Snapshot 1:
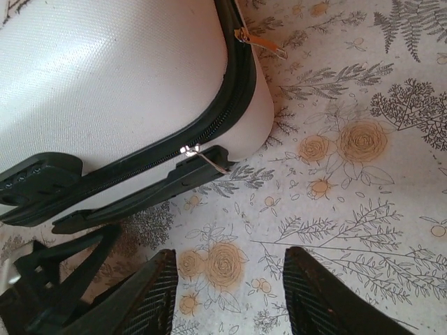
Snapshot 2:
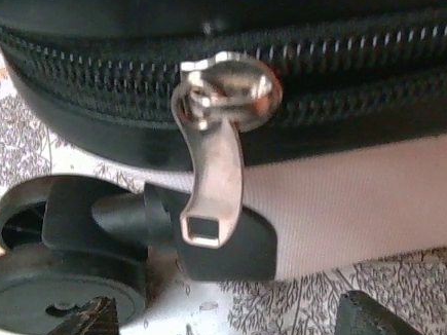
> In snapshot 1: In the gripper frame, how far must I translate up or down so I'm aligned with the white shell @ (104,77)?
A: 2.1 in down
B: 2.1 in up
B
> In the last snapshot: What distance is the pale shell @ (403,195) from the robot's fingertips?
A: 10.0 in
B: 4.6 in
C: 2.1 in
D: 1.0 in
C
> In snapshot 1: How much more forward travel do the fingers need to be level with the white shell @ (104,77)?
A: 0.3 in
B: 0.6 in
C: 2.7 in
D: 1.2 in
C
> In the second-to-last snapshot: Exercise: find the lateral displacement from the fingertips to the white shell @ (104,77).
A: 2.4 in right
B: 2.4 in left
B
